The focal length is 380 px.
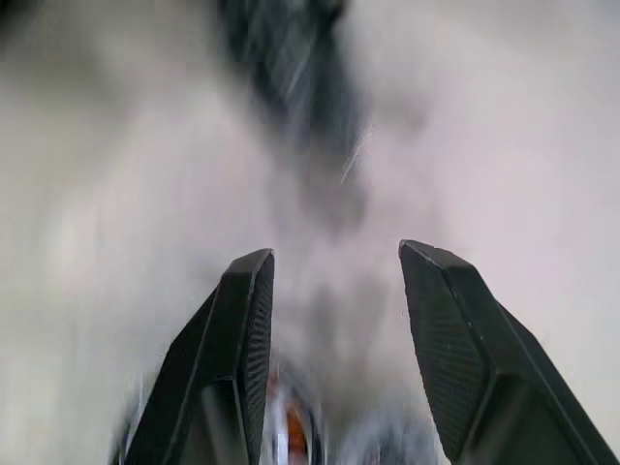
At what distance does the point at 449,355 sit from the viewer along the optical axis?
2.77 inches

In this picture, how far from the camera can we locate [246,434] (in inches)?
2.62

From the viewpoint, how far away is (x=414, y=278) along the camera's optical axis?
0.295ft

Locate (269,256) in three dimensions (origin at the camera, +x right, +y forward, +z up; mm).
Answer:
(-9, 95, -5)

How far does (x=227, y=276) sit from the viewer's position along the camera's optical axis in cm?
7.7

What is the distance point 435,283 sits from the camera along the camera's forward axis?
0.077 meters

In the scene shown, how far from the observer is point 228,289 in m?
0.074

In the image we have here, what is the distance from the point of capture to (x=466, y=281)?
0.073 metres

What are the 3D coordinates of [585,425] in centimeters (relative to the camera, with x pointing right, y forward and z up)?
(4.2, 5.7, -2.8)

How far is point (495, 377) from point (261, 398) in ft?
0.140

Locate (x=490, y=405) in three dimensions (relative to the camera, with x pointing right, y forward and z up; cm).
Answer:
(3.0, 6.1, -2.7)

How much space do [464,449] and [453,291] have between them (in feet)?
0.091

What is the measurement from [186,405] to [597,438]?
0.062 metres

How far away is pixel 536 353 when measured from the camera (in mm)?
62

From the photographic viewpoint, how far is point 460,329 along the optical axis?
0.067m

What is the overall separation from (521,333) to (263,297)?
0.161 ft
